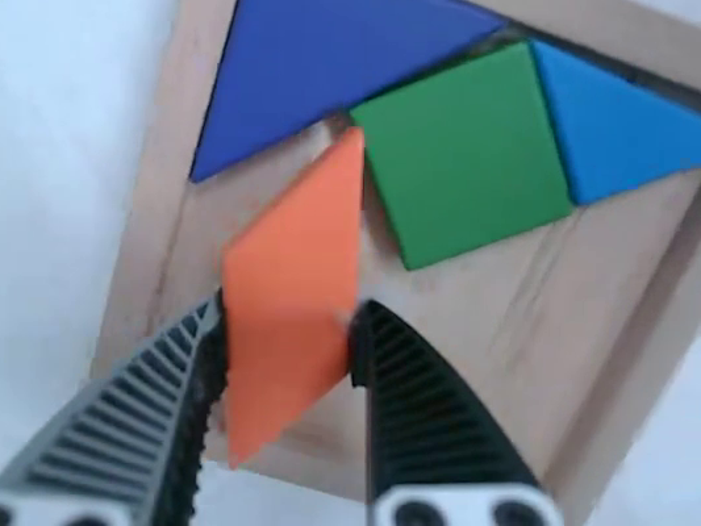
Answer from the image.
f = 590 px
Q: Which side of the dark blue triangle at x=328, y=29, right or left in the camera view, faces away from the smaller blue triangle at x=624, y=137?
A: Left
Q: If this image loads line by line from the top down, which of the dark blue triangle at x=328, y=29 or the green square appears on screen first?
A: The dark blue triangle
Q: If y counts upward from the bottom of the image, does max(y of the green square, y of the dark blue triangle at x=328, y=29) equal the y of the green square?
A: No
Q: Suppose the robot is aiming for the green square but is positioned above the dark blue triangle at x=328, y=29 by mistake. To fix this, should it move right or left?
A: Right
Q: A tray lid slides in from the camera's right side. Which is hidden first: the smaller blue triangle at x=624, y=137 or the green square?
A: The smaller blue triangle
